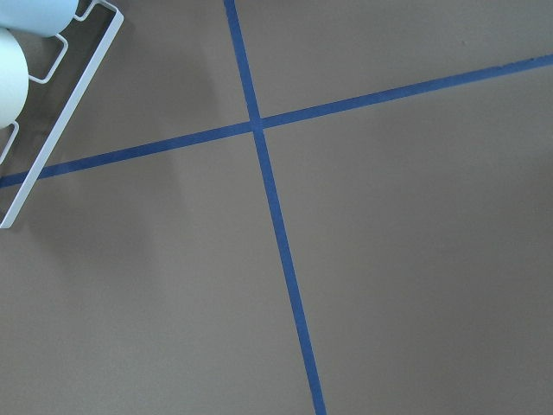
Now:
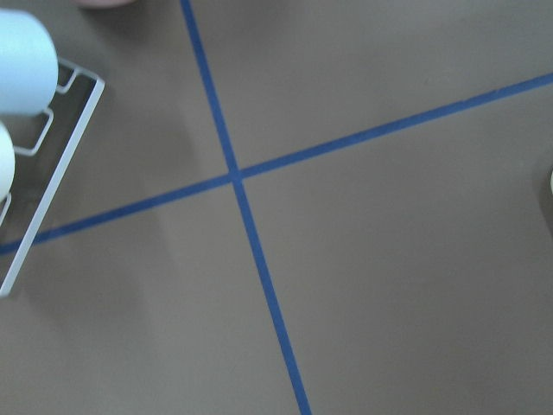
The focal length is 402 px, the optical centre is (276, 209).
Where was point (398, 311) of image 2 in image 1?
[412, 277]
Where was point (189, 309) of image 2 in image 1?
[198, 258]
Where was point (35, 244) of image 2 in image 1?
[41, 178]
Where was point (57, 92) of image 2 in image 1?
[74, 20]
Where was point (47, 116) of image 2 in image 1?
[61, 45]
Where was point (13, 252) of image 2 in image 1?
[18, 185]
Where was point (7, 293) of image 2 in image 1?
[9, 225]
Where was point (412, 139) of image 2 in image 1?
[443, 102]
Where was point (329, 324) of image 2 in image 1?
[341, 285]
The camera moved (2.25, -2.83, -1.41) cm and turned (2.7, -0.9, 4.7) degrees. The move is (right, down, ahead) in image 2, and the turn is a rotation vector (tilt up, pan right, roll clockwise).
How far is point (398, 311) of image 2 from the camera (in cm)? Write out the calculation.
Same point in image 1: (412, 277)
Lens distortion: small
Without the rotation = (412, 277) rotated by (-2.7, 0.9, -4.7) degrees = (426, 285)
Disparity in x = 426 - 398 = 28 px
Pixels from centre = 426 - 276 = 150 px
Depth = (focal length * move right - pixels from centre * move ahead) / disparity = (402 * 2.25 - 150 * (-1.41)) / 28 = (904.5 - (-211.5)) / 28 = 1116 / 28 = 39.9 cm
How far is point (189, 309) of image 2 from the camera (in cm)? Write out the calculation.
Same point in image 1: (198, 258)
Lens distortion: small
Without the rotation = (198, 258) rotated by (-2.7, 0.9, -4.7) degrees = (209, 283)
Disparity in y = 283 - 309 = -26 px
Pixels from centre = 283 - 209 = 74 px
Depth = (focal length * move down - pixels from centre * move ahead) / disparity = (402 * (-2.83) - 74 * (-1.41)) / (-26) = (-1137.66 - (-104.34)) / (-26) = -1033.32 / (-26) = 39.7 cm
